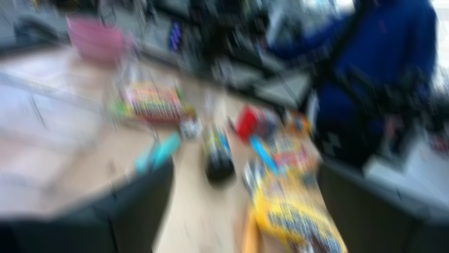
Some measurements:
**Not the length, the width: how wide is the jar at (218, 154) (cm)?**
Approximately 4.1 cm

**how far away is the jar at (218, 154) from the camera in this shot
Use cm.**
Approximately 34.4 cm

